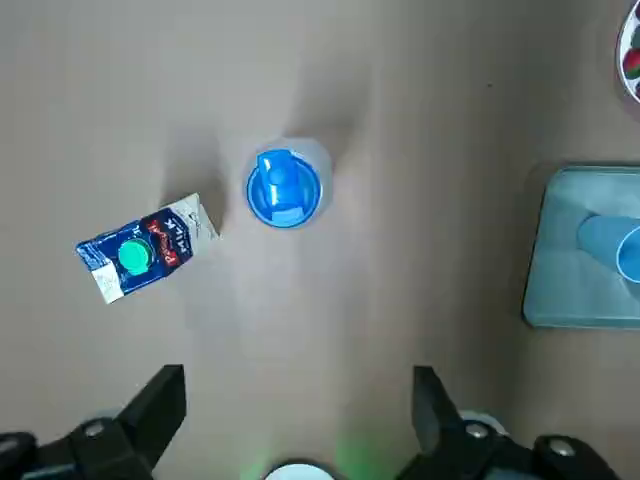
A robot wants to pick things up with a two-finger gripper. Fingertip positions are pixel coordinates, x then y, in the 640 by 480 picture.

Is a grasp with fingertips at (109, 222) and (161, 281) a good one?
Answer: Yes

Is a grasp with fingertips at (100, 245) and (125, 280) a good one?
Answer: No

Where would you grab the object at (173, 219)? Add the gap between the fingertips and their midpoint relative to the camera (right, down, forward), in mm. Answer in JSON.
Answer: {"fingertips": [[114, 219], [150, 289]], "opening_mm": 86, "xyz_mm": [-209, 11, 427]}

